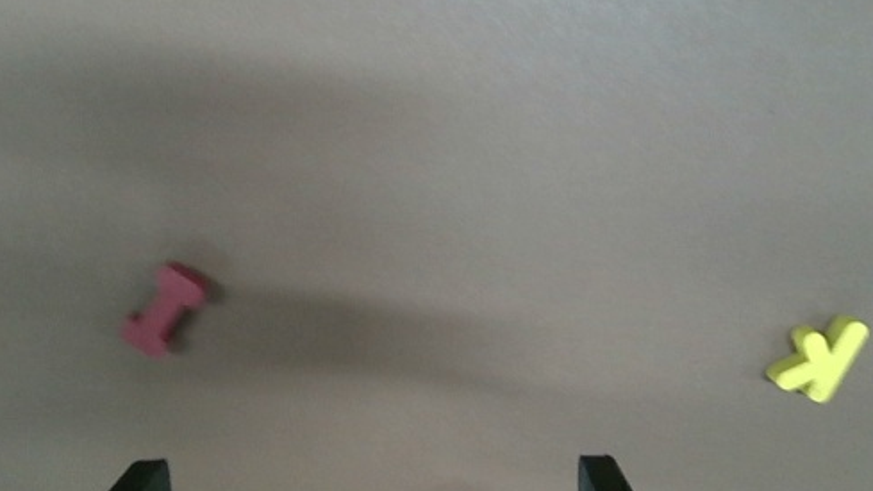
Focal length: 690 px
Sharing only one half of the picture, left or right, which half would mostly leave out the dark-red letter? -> right
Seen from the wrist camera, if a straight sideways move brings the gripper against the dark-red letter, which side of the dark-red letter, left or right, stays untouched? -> left
